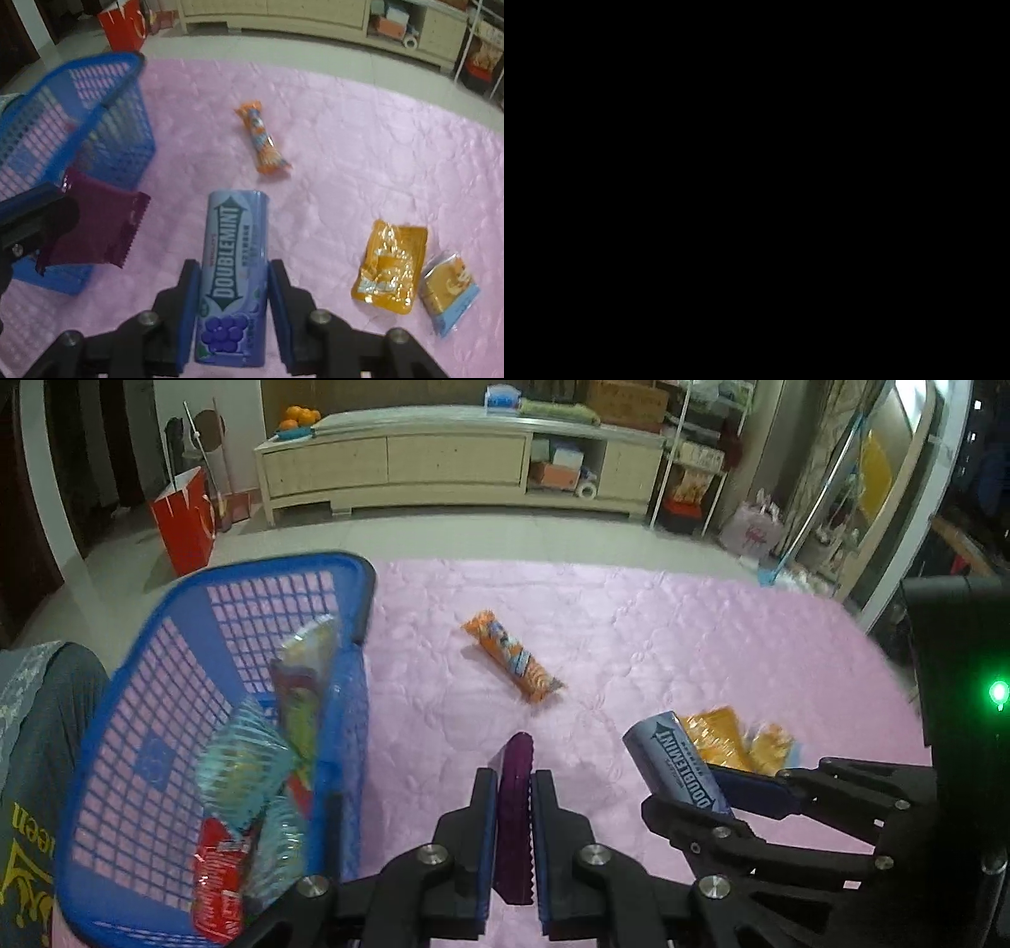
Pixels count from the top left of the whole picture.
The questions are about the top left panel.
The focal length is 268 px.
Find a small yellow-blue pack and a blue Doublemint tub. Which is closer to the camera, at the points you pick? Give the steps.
Small yellow-blue pack: pixel (448, 295), depth ≈ 16.9 cm
Blue Doublemint tub: pixel (234, 277), depth ≈ 10.2 cm
Comparison: 10.2 < 16.9
Closer to the camera: blue Doublemint tub
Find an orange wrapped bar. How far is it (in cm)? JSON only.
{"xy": [262, 139], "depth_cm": 27.8}
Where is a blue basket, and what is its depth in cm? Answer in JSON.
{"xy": [93, 76], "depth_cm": 26.8}
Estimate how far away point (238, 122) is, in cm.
33.2
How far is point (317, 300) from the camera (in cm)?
20.9
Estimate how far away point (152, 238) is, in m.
0.26
